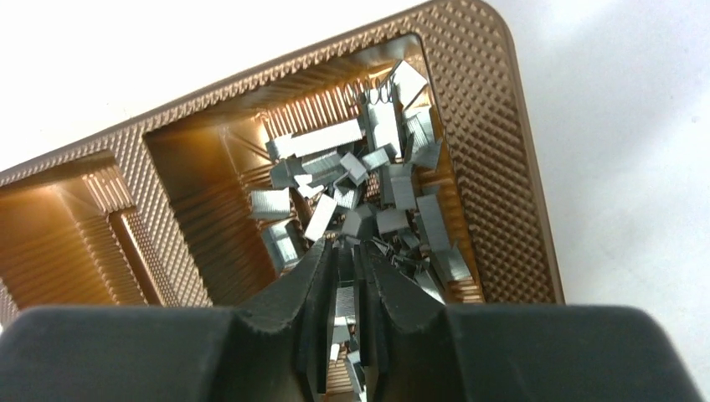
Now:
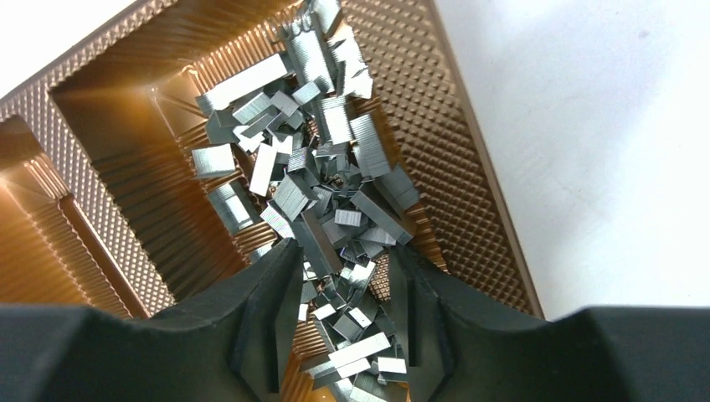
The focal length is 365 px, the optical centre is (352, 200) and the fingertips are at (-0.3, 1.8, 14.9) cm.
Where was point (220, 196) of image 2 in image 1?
[272, 235]
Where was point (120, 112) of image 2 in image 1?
[195, 150]
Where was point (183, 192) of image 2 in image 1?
[240, 229]
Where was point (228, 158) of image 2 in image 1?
[286, 201]
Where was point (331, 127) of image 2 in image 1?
[396, 196]
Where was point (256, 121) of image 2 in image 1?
[324, 176]
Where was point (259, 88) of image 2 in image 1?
[332, 147]
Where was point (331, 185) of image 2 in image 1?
[387, 242]
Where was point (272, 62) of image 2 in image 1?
[348, 126]
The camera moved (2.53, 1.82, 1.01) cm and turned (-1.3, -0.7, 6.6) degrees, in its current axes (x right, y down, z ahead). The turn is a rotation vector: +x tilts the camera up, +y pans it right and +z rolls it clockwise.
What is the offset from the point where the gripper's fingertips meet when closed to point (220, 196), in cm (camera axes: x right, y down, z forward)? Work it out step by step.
Same point in image 1: (272, 235)
Lens distortion: small
Corrected for the turn = (272, 235) rotated by (1.3, 0.7, -6.6) degrees = (281, 235)
Shift in x = 281 - 220 = 61 px
Pixels from centre = 281 - 352 = -71 px
Depth = (focal length * move right - pixels from centre * move ahead) / shift = (365 * 2.53 - (-71) * 1.01) / 61 = (923.45 - (-71.71)) / 61 = 995.16 / 61 = 16.3 cm
Right of the camera = (x - centre x) * depth / focal length = (220 - 352) * 16.3 / 365 = -5.9 cm
Down from the camera = (y - centre y) * depth / focal length = (196 - 200) * 16.3 / 365 = -0.2 cm
From the fingertips = (right, down, depth) - fingertips = (-5.9, -0.2, 16.3) - (-0.3, 1.8, 14.9) = (-5.6, -2.0, 1.4) cm
Would closing now pinch that exact spot? no
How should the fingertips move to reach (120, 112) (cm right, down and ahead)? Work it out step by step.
Same point in image 1: (195, 150)
Lens distortion: small
Corrected for the turn = (195, 150) rotated by (1.3, 0.7, -6.6) degrees = (195, 160)
Shift in x = 195 - 120 = 75 px
Pixels from centre = 195 - 352 = -157 px
Depth = (focal length * move right - pixels from centre * move ahead) / shift = (365 * 2.53 - (-157) * 1.01) / 75 = (923.45 - (-158.57)) / 75 = 1082.02 / 75 = 14.4 cm
Right of the camera = (x - centre x) * depth / focal length = (120 - 352) * 14.4 / 365 = -9.2 cm
Down from the camera = (y - centre y) * depth / focal length = (112 - 200) * 14.4 / 365 = -3.5 cm
From the fingertips = (right, down, depth) - fingertips = (-9.2, -3.5, 14.4) - (-0.3, 1.8, 14.9) = (-8.9, -5.3, -0.5) cm
Would closing now pinch that exact spot? no
